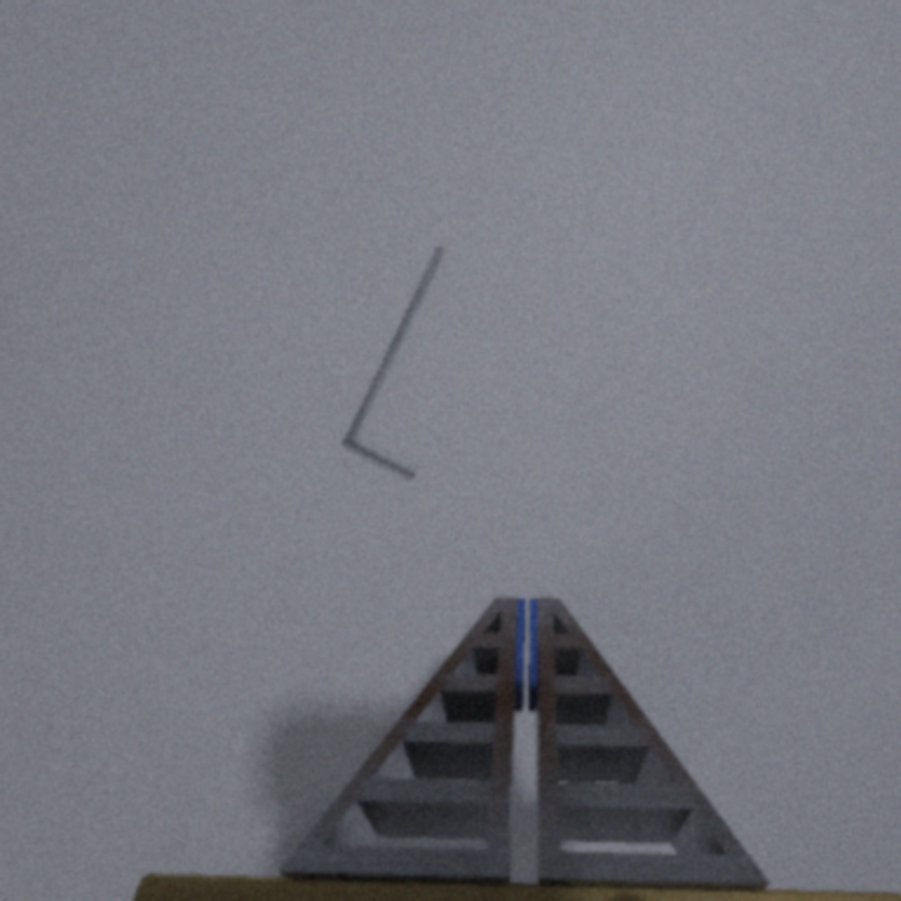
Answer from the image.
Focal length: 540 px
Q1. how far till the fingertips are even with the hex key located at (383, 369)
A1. Estimated 106 mm.

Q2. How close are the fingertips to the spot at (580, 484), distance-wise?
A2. 92 mm from the fingertips.

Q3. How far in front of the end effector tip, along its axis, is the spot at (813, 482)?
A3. It's 82 mm.

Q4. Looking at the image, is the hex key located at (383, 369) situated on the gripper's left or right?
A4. The hex key located at (383, 369)? left.

